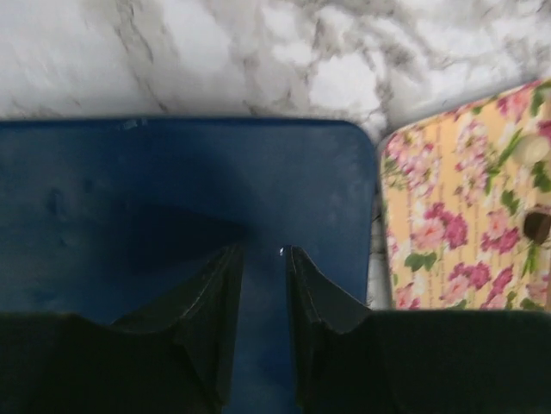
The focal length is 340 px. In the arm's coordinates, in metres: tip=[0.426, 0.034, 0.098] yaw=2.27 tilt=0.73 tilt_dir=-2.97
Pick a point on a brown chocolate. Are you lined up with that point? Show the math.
Brown chocolate: at (535, 226)
Spot straight below the gripper: (249, 241)
Gap right in the image ≈ 0.325 m
Gap up in the image ≈ -0.047 m, after correcting for the viewing angle (in raw pixels, the point is above the landing spot)
Image right, in the arm's axes = (cos(yaw), sin(yaw)) = (cos(2.27), sin(2.27)) = (-0.644, 0.765)
Image up, in the arm's axes = (-sin(yaw), cos(yaw)) = (-0.765, -0.644)
Move = gap right · image right + gap up · image up = 0.325 · (-0.644, 0.765) + (-0.047) · (-0.765, -0.644) = (-0.173, 0.279) m
Target = tip + move = (0.426, 0.034) + (-0.173, 0.279) = (0.253, 0.313) m
Distance to move = √((-0.173)² + 0.279²) = 0.328 m
Lined up (within 0.02 m)? 0.328 ≥ 0.02, so no
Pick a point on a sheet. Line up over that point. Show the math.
Sheet: at (456, 208)
Spot straight below the gripper: (249, 241)
Gap right in the image ≈ 0.217 m
Gap up in the image ≈ -0.020 m, after correcting for the viewing angle (in raw pixels, the point is above the landing spot)
Image right, in the arm's axes = (cos(yaw), sin(yaw)) = (cos(2.27), sin(2.27)) = (-0.644, 0.765)
Image up, in the arm's axes = (-sin(yaw), cos(yaw)) = (-0.765, -0.644)
Move = gap right · image right + gap up · image up = 0.217 · (-0.644, 0.765) + (-0.020) · (-0.765, -0.644) = (-0.124, 0.179) m
Target = tip + move = (0.426, 0.034) + (-0.124, 0.179) = (0.302, 0.213) m
Distance to move = √((-0.124)² + 0.179²) = 0.218 m
Lined up to begin with (within 0.02 m)? 0.218 ≥ 0.02, so no
